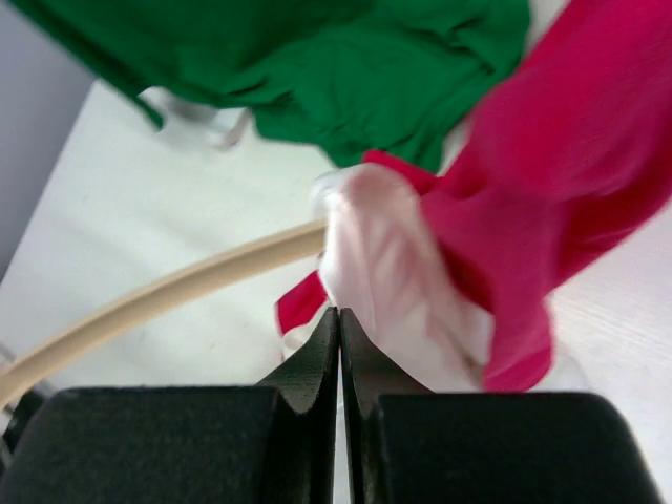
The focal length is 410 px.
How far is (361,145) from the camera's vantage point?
15.93 inches

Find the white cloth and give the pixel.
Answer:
(389, 261)

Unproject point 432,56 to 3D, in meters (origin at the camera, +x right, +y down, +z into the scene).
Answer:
(0.085, -0.197, 0.399)

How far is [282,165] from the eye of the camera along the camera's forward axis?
1.505 feet

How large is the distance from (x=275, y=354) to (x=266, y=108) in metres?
0.269

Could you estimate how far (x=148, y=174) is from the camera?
52.0 cm

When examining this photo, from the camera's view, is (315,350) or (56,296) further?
(56,296)

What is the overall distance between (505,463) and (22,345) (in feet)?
2.218

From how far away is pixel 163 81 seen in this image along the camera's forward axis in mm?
419

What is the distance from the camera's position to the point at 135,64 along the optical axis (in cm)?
38.8

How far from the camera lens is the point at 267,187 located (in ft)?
1.510

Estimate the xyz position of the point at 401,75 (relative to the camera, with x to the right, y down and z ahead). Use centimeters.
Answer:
(5.6, -17.9, 40.2)

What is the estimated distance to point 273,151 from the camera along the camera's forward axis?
0.466 meters

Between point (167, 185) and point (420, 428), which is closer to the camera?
point (420, 428)

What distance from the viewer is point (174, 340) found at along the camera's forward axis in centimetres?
46.3

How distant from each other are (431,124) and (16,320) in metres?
0.587

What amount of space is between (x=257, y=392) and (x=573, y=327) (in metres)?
0.369

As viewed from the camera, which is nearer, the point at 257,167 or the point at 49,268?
the point at 257,167
